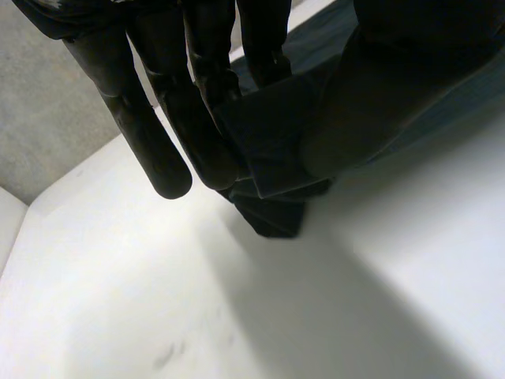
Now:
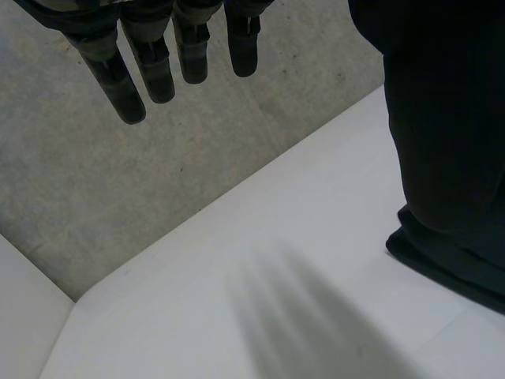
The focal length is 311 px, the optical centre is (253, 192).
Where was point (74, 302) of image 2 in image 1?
[27, 205]
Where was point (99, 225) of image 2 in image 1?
[41, 126]
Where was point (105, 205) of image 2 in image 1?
[45, 104]
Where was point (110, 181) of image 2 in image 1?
[46, 77]
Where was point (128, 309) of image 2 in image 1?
[85, 201]
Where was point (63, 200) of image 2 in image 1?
out of view
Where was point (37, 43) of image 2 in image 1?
out of view
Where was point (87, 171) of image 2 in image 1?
[16, 63]
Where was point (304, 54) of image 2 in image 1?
out of view
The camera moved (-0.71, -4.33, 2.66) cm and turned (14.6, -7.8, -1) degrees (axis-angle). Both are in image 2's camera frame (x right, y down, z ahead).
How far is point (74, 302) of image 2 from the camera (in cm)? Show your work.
In image 1: (27, 205)
Lens distortion: small
With the camera's turn undone = (27, 205) rotated by (-14.6, 7.8, 1) degrees = (78, 279)
Parallax in y = 279 - 302 = -23 px
Pixels from centre = 279 - 192 = 87 px
Depth = (focal length * move down - pixels from centre * move ahead) / parallax = (311 * (-4.33) - 87 * 2.66) / (-23) = (-1346.63 - 231.42) / (-23) = -1578.05 / (-23) = 68.6 cm
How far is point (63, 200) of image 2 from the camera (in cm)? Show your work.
In image 1: out of view, so can't triangulate
Depth by eye ≈ 62.2 cm
